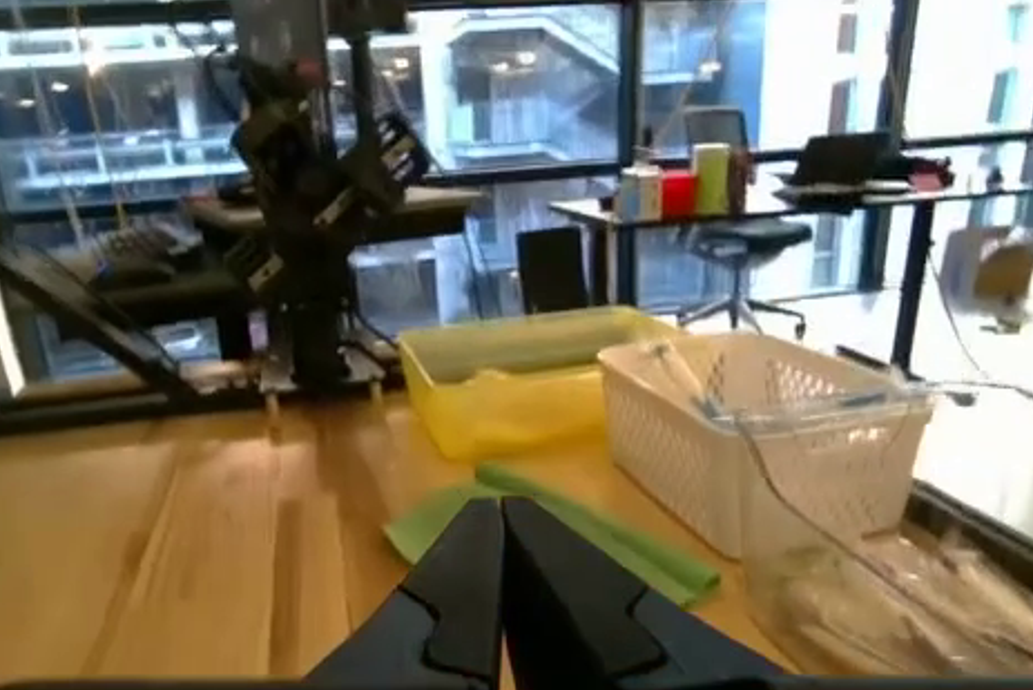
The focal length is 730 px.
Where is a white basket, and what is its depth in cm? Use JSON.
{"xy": [697, 378], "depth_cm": 53.9}
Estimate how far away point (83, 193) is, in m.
3.33
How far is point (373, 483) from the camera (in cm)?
56.4
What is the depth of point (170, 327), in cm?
108.5
